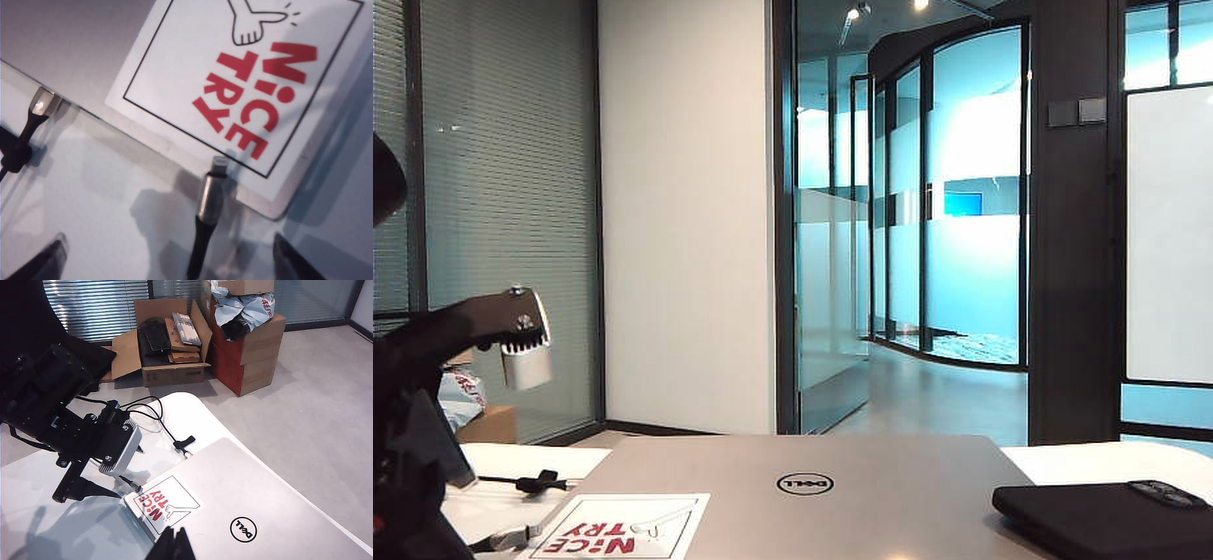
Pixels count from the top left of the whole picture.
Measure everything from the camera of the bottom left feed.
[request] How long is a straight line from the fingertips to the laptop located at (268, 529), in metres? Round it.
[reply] 0.37 m.
